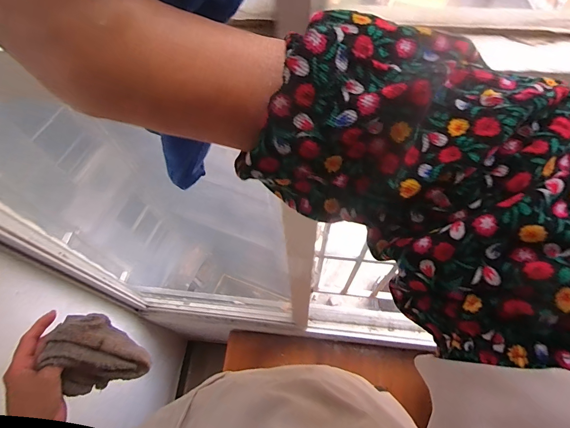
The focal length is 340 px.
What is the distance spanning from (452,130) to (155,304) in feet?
4.511

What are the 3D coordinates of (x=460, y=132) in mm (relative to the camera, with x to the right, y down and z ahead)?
(74, -34, 141)

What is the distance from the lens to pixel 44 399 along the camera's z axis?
37.5 cm

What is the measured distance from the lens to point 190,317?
52.40 inches

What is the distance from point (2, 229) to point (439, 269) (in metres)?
0.871

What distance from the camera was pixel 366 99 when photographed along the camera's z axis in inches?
5.13

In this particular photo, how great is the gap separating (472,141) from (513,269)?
0.052 metres

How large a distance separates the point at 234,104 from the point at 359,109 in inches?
2.21

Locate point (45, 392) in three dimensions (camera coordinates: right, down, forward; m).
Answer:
(-0.267, 0.200, 0.376)

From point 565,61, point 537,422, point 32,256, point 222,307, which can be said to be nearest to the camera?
point 537,422

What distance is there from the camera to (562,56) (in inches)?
8.99

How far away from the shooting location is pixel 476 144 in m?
0.134

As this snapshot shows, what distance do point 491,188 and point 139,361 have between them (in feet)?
1.718

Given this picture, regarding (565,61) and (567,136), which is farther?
(565,61)

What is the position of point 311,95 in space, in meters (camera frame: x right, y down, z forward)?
(0.010, -0.045, 0.129)

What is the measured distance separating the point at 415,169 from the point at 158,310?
4.458ft

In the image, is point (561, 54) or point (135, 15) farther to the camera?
point (561, 54)

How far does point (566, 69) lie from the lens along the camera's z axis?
0.222m

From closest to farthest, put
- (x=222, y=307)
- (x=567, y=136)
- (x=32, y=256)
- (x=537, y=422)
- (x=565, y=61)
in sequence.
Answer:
1. (x=537, y=422)
2. (x=567, y=136)
3. (x=565, y=61)
4. (x=32, y=256)
5. (x=222, y=307)

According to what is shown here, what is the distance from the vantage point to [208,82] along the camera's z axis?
5.71 inches

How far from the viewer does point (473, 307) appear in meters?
0.142

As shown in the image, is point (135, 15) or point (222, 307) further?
point (222, 307)

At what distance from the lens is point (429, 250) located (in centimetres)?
14.8
